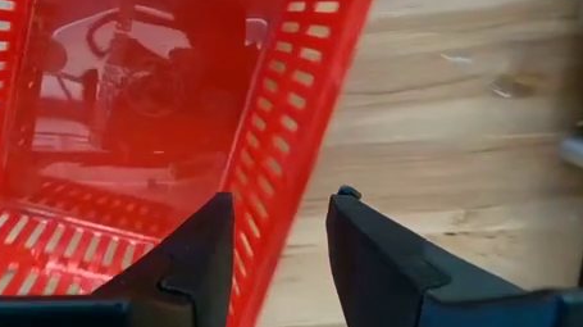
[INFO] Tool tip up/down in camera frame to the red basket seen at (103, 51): Up.
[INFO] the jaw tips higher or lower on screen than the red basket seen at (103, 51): Lower.
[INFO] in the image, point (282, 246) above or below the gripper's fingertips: Below.
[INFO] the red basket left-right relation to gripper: Left.
